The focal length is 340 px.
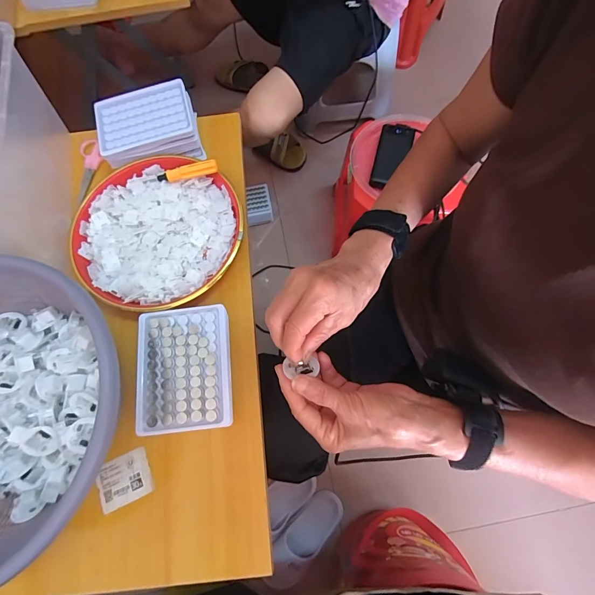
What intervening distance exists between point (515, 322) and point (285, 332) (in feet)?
0.579

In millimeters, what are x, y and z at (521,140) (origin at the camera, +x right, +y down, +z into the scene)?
(150, -105, 229)

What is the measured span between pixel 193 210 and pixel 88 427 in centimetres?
27.4

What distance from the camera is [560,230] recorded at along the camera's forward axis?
0.696 feet

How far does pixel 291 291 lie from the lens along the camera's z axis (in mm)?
284

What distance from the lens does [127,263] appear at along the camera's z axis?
42.7cm

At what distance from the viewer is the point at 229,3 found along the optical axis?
0.954m

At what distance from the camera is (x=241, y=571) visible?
33.8 centimetres

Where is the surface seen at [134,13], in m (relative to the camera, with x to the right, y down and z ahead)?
(-0.297, -0.518, 0.625)

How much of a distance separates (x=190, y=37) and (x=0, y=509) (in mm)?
1246

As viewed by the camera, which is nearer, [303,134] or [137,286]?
[137,286]

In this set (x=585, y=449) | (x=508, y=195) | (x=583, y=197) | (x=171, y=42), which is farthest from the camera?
(x=171, y=42)

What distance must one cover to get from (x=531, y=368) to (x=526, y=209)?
0.118 metres

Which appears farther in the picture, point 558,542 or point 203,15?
point 203,15

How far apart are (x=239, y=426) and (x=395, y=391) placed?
18.9 cm

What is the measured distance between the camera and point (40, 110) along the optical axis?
486mm

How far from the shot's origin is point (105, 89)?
45.67 inches

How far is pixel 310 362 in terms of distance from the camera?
31.3 cm

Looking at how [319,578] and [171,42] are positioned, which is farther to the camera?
[171,42]

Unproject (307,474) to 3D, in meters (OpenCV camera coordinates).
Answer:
(0.012, 0.218, 0.423)

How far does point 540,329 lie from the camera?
240 millimetres

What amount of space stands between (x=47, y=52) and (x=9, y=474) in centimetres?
113.2

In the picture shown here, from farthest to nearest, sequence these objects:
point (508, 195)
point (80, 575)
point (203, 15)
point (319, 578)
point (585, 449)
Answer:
point (203, 15)
point (319, 578)
point (80, 575)
point (585, 449)
point (508, 195)
